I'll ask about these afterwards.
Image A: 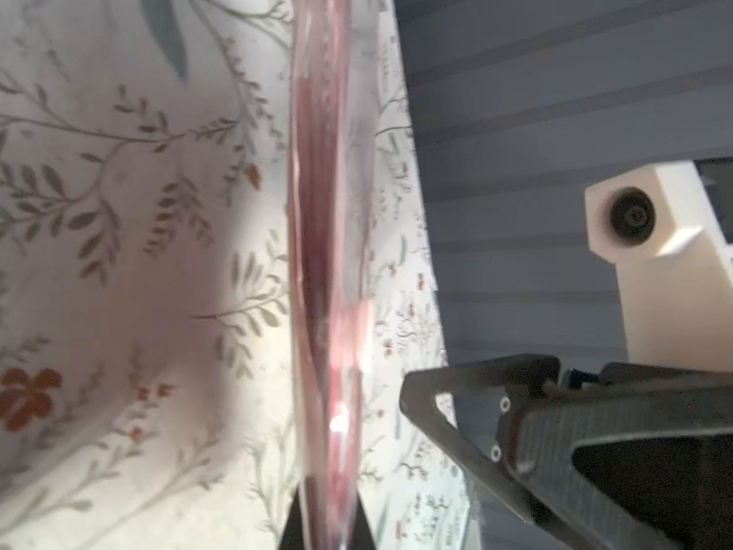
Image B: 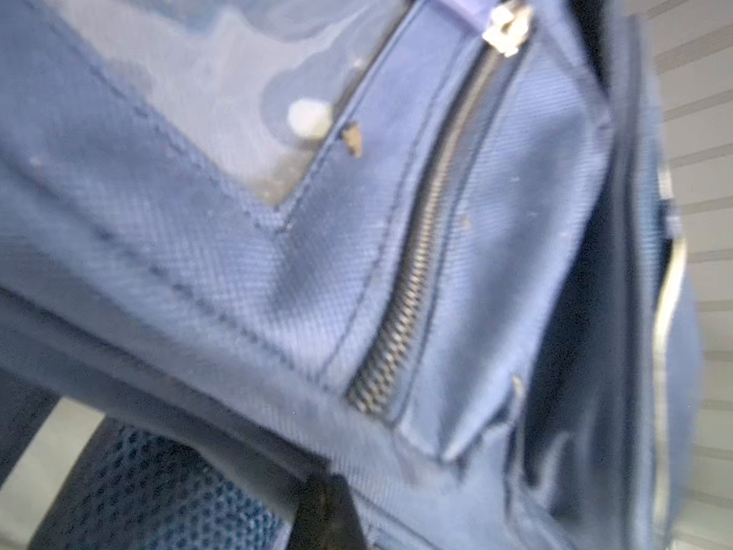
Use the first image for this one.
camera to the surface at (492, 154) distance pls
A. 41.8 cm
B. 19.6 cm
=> A. 41.8 cm
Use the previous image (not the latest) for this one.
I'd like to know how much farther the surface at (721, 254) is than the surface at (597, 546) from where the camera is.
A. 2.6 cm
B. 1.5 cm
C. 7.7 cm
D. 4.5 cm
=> D. 4.5 cm
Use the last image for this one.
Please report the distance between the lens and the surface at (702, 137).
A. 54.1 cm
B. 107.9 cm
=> A. 54.1 cm
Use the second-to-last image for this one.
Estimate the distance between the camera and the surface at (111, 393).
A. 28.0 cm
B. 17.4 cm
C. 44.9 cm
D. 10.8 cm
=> D. 10.8 cm
